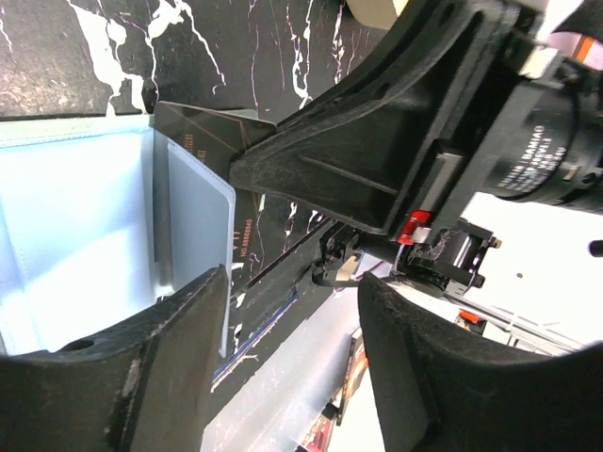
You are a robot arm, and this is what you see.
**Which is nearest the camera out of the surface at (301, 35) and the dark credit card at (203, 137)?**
The dark credit card at (203, 137)

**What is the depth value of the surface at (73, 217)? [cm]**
15.1 centimetres

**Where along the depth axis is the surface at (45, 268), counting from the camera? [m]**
0.148 metres

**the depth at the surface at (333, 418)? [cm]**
75.5 centimetres

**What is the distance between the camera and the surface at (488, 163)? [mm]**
142 millimetres

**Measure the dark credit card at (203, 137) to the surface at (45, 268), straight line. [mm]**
85 millimetres

